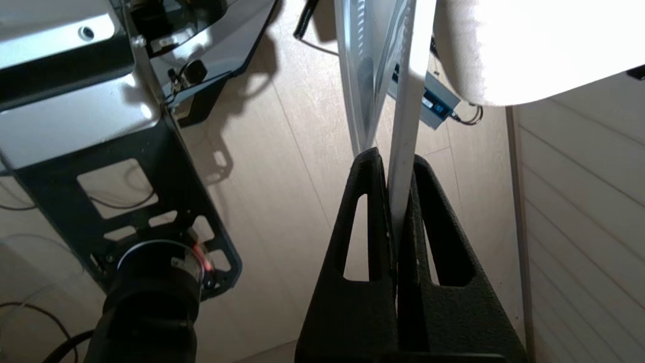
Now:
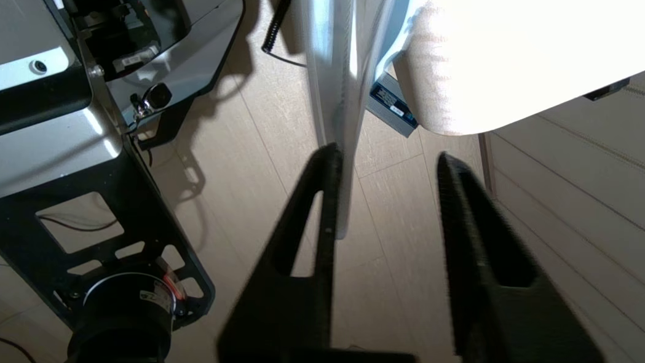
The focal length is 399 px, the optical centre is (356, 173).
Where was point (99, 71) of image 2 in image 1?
[141, 41]
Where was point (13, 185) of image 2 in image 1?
[59, 148]
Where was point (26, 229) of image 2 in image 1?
[67, 191]
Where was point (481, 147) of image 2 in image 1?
[510, 142]
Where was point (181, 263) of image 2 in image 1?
[211, 235]
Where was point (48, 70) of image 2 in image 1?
[95, 37]
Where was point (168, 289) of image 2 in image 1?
[198, 259]
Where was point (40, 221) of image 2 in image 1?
[80, 184]
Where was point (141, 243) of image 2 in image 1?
[173, 213]
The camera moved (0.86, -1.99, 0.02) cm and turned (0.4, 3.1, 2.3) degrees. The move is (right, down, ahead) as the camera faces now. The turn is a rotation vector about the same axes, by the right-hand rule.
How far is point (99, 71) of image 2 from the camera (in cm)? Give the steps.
In image 1: (141, 41)
Lens distortion: small
Without the rotation = (141, 41) rotated by (-0.4, -3.1, -2.3) degrees = (108, 49)
Shift in y = 49 - 71 = -22 px
Pixels from centre = 49 - 173 = -124 px
Depth = (focal length * move down - pixels from centre * move ahead) / shift = (399 * (-1.99) - (-124) * 0.02) / (-22) = (-794.01 - (-2.48)) / (-22) = -791.53 / (-22) = 36.0 cm
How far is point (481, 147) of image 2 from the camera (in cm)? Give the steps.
In image 1: (510, 142)
Lens distortion: small
Without the rotation = (510, 142) rotated by (-0.4, -3.1, -2.3) degrees = (484, 140)
Shift in y = 140 - 147 = -7 px, too small to triangulate
Estimated depth: about 119.1 cm
